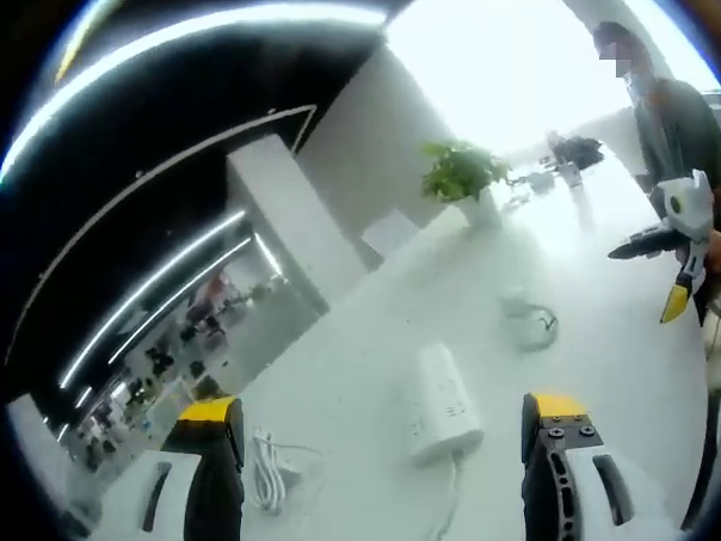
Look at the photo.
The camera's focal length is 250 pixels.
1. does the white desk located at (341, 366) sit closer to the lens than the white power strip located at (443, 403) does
No.
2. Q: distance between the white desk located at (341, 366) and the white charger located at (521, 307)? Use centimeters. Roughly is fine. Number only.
43
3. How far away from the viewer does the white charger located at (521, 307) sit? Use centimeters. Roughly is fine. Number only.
35
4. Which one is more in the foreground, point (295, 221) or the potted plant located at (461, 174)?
potted plant located at (461, 174)
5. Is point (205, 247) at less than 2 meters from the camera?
No.
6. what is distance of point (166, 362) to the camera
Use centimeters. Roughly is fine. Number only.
324
